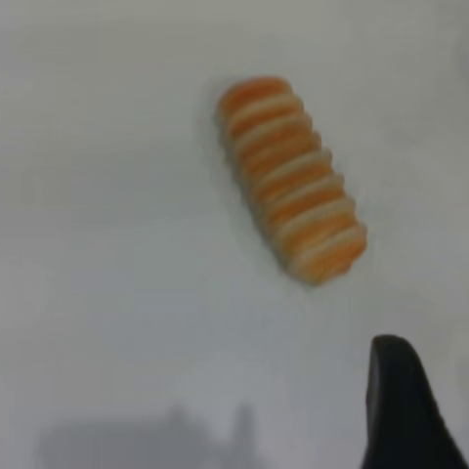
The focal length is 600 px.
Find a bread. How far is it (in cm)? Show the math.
Pixel: (303, 205)
Opposite edges: (244, 82), (337, 275)
Size in pixels = √((337 − 244)² + (275 − 82)²) = 214 px
Real size ≈ 12.9 cm
Distance = focal length × real size ÷ size in pixels = 600 × 12.9 ÷ 214 = 36.2 cm
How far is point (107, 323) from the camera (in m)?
0.34
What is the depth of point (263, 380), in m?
0.34
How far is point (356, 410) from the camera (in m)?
0.35
